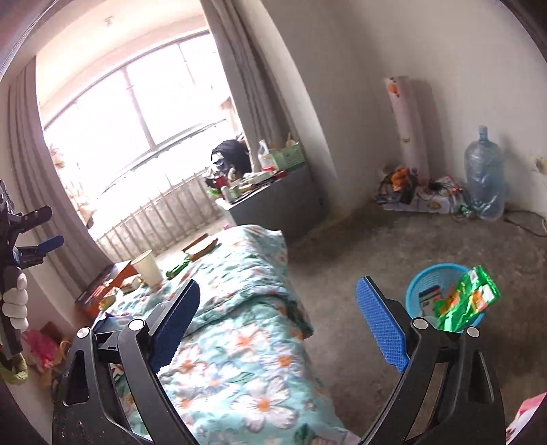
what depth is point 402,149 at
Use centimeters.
111.7 cm.
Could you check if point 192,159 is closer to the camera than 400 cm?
Yes.
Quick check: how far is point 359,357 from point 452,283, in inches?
15.7 in.
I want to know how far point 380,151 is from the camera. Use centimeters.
139.2 cm.
